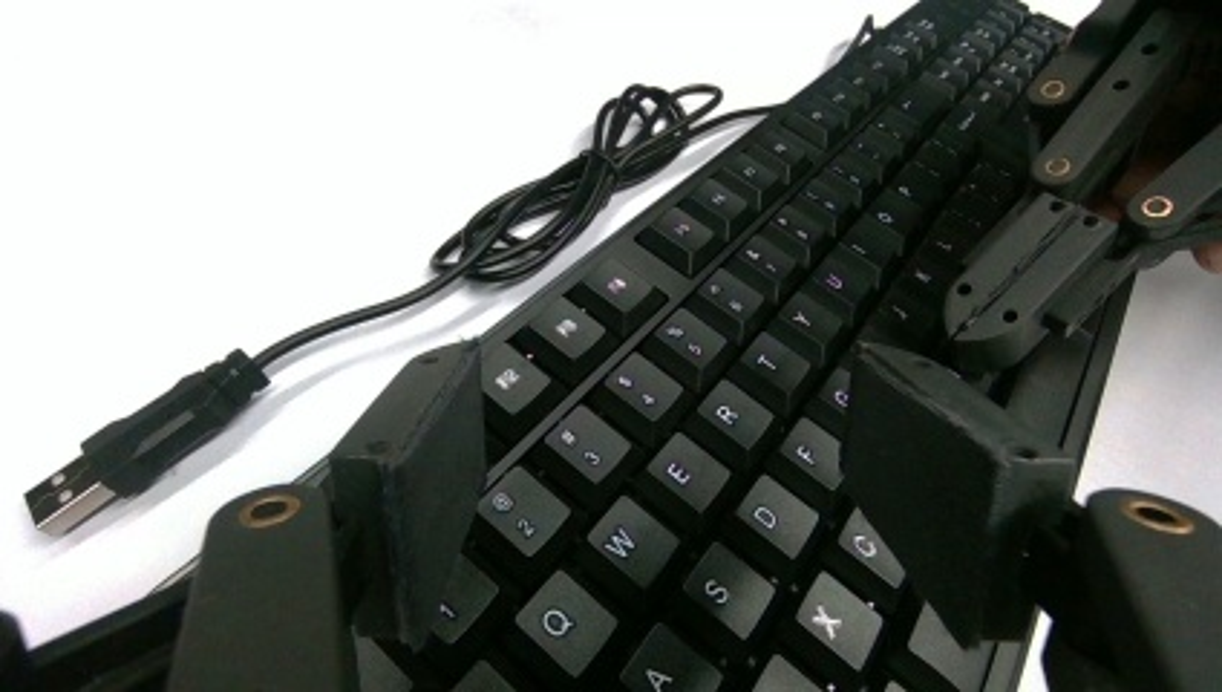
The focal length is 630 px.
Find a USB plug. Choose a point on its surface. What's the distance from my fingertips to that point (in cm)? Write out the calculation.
Where the fingertips would meet: pixel (664, 387), depth ≈ 11.4 cm
USB plug: pixel (128, 454), depth ≈ 12.2 cm
Ahead = object depth − fingertip depth = 12.2 − 11.4 = 0.8 cm
Right of the fingertips ≈ -10.4 cm
Down from the fingertips ≈ 1.4 cm
Straight-line distance = √(ahead² + right² + down²) = √(0.8² + (-10.4)² + 1.4²) = 10.5 cm
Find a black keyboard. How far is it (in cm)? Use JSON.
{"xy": [675, 566], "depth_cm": 11.9}
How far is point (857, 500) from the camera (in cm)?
9.6
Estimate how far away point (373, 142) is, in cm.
20.5
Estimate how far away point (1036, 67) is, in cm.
28.0
